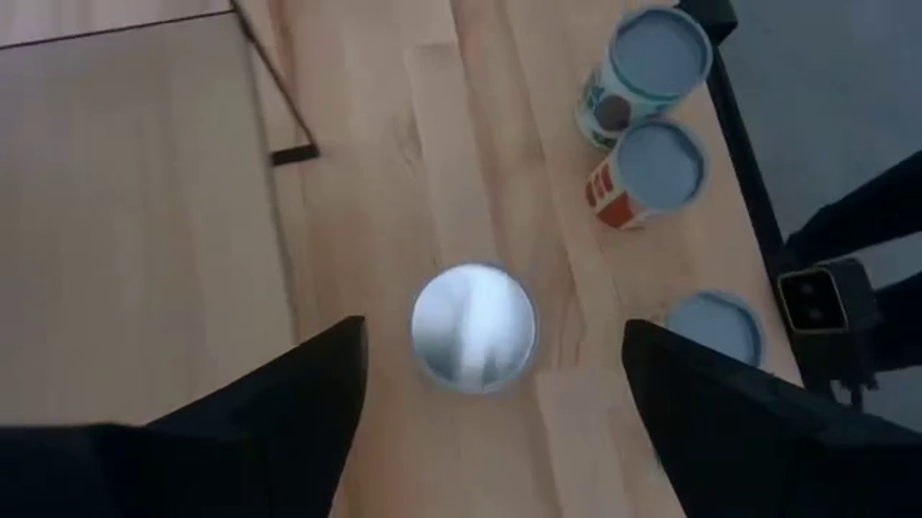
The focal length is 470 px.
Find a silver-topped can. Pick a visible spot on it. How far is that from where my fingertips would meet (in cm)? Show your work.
Where the fingertips would meet: pixel (507, 344), depth ~ 11.0 cm
Silver-topped can: pixel (473, 325), depth ~ 23.9 cm
Forward = object depth - fingertip depth = 23.9 - 11.0 = 12.9 cm
Right of the fingertips ~ -0.6 cm
Down from the fingertips ~ 1.3 cm
Total distance = sqrt(forward**2 + right**2 + down**2) = sqrt(12.9**2 + (-0.6)**2 + 1.3**2) = 13.0 cm
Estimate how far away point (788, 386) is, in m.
0.073
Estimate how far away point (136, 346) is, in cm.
17.5
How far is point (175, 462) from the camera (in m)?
0.043
